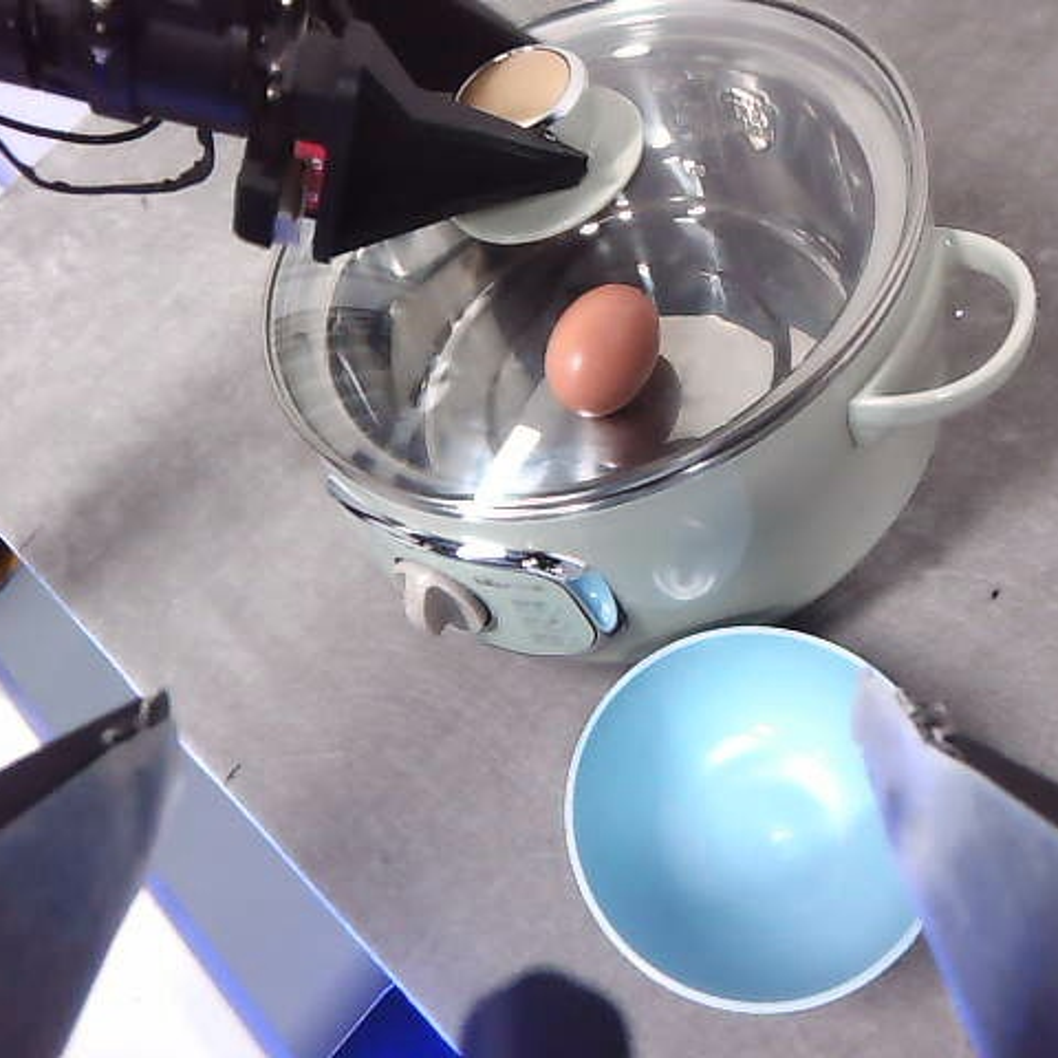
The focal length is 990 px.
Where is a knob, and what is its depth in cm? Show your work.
Pixel: (435, 600)
Edge pixels: (402, 588), (485, 624)
Span in pixels = √((485 − 402)² + (624 − 588)²) = 90 px
Real span ≈ 3.2 cm
Distance = focal length × real span / span in pixels = 990 × 3.2 / 90 = 35.2 cm
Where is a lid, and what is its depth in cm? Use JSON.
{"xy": [768, 214], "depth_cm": 41.4}
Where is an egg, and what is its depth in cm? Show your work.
Pixel: (602, 351)
Edge pixels: (601, 287), (601, 415)
Span in pixels = 415 − 287 = 128 px
Real span ≈ 5.3 cm
Distance = focal length × real span / span in pixels = 990 × 5.3 / 128 = 41.0 cm
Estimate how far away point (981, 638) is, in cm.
37.3
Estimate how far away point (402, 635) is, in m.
0.458
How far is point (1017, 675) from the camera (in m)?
0.363
